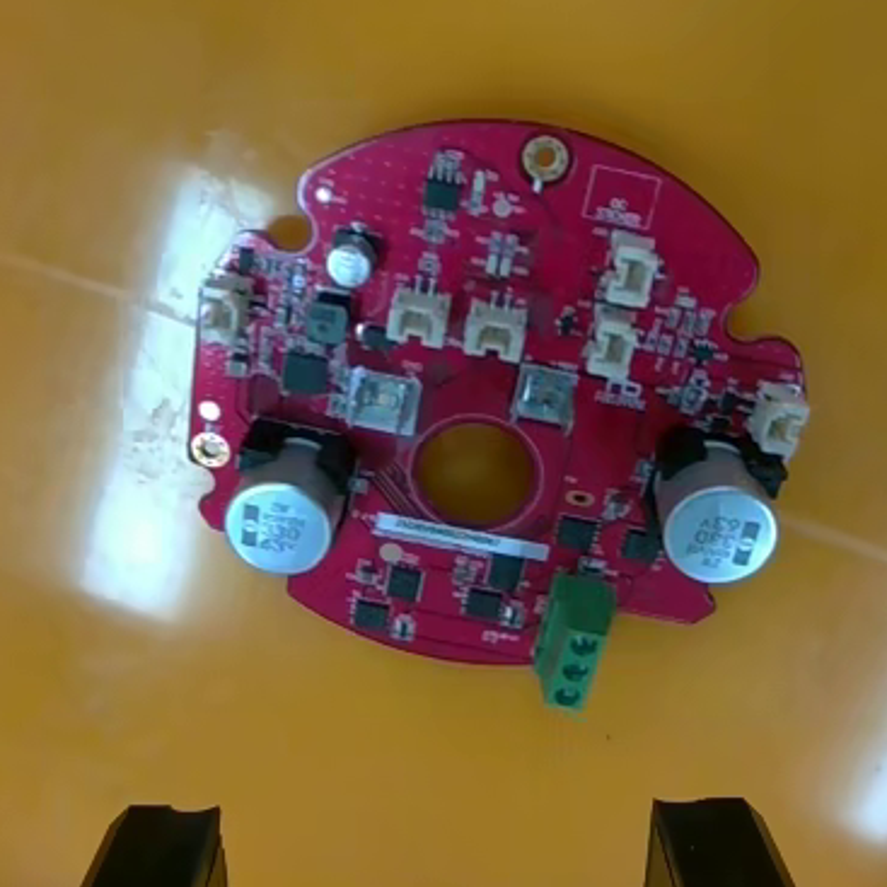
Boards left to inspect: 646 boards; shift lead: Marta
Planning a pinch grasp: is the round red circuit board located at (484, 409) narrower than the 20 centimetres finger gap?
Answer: Yes.
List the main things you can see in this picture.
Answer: A red circuit board lies on a shiny orange-yellow surface, with two dark gripper tips at the bottom edge.
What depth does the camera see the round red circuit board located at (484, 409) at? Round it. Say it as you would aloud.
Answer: Fourteen centimetres.
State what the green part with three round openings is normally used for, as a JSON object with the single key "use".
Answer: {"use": "connecting wires to a circuit"}
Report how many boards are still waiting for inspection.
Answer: 646 boards
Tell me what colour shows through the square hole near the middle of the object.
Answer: The hole near the middle is round, not square, and an orange-brown colour shows through it.
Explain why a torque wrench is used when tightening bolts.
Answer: A torque wrench lets you tighten a bolt to a set torque, so it is neither too loose nor overtightened.
